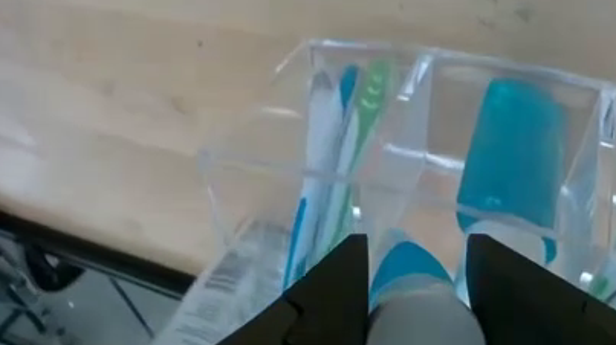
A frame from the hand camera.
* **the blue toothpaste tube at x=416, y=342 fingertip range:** 25 millimeters
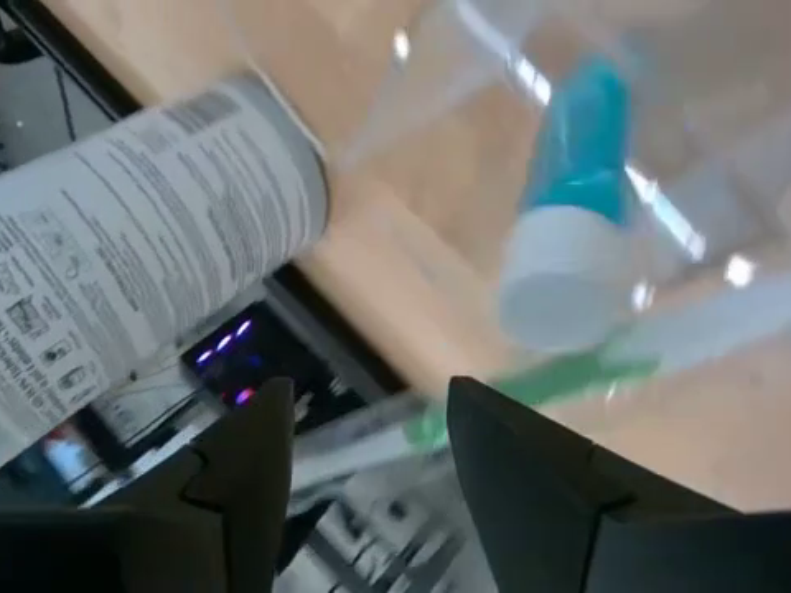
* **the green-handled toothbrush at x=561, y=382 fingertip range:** 45 millimeters
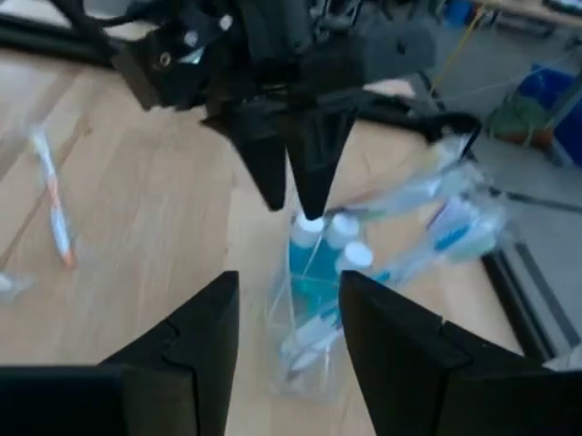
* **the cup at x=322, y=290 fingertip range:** 203 millimeters
